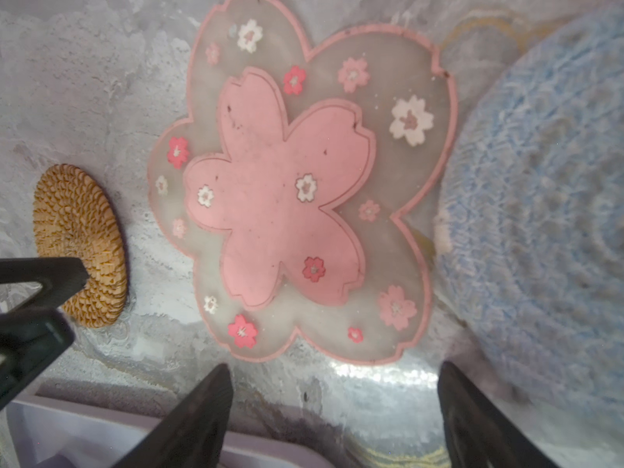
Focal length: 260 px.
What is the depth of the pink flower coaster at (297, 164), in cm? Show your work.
Physical size ≈ 12.9 cm
Edge pixels: (273, 356), (315, 48)
Size in pixels = √((315 - 273)² + (356 - 48)²) = 311 px
Depth = focal length × physical size / size in pixels = 260 × 12.9 / 311 = 10.8 cm
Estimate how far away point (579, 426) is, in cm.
8.5
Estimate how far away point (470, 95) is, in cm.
8.3
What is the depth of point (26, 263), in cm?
11.8
